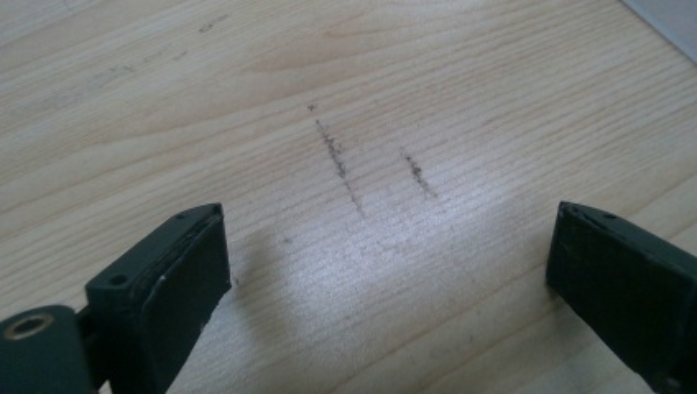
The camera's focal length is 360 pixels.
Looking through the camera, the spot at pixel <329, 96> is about 12.3 cm away.
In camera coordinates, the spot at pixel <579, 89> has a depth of 11.7 cm.
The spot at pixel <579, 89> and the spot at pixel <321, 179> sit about 9.0 cm from each other.
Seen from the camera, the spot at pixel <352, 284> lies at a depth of 10.3 cm.
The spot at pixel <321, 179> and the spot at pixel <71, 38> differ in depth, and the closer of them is the spot at pixel <321, 179>.
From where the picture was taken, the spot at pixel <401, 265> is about 10.3 cm away.
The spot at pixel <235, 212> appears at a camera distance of 11.2 cm.
